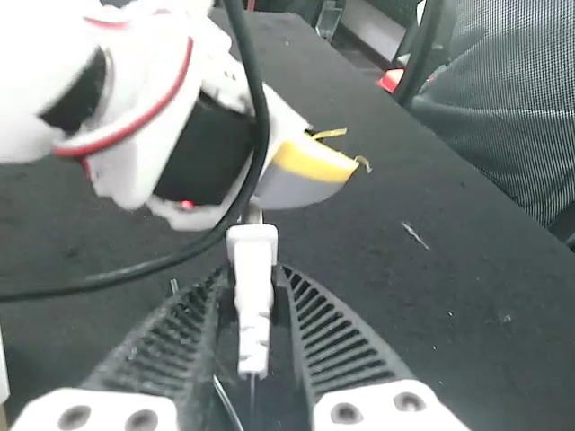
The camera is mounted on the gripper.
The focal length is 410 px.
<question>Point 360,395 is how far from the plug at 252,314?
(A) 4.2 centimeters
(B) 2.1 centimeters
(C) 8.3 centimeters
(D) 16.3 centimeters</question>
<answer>(A)</answer>
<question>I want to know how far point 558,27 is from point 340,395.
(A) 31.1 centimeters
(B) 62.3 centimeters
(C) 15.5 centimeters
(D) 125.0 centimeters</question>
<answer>(B)</answer>
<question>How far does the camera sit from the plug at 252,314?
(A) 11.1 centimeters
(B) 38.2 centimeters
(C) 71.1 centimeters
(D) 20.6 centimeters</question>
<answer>(A)</answer>
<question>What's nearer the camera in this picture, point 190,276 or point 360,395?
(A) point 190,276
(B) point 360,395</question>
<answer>(B)</answer>
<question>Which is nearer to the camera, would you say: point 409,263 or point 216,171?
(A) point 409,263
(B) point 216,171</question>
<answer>(B)</answer>
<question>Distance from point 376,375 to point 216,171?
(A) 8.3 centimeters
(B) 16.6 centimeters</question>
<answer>(A)</answer>
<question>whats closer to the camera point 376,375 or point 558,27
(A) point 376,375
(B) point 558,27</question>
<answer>(A)</answer>
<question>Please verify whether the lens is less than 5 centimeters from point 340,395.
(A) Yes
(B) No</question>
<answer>(B)</answer>
